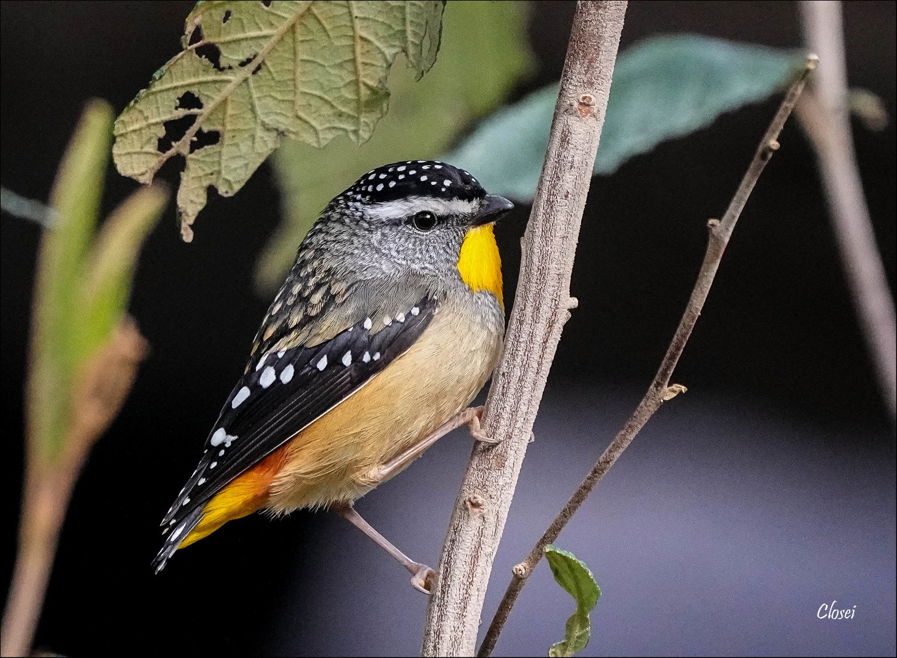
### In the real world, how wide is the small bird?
It measures about 4.5 cm.

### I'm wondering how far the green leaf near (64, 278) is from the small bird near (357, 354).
It comes to 5.2 cm.

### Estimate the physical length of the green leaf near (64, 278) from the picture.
My estimate is 5.7 cm.

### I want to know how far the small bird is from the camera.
About 23.1 cm.

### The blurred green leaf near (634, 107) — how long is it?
Estimated 6.0 cm.

